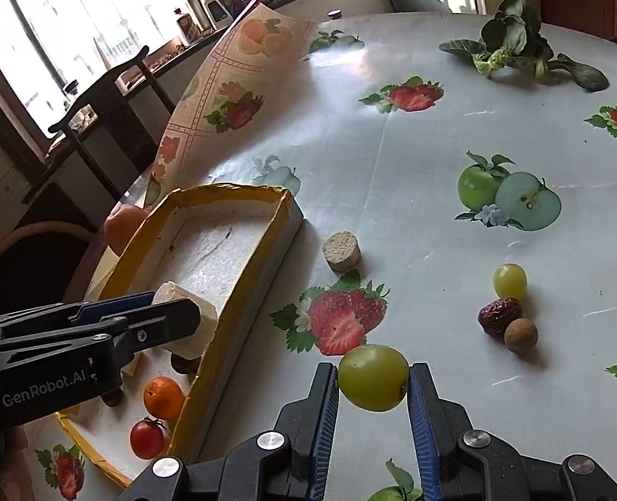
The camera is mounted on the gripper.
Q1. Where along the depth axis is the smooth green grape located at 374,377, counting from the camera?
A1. 0.108 m

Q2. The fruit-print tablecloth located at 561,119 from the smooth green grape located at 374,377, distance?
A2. 0.339 m

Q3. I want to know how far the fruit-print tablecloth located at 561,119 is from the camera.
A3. 0.275 m

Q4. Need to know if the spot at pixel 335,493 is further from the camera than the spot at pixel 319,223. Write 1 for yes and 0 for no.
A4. 0

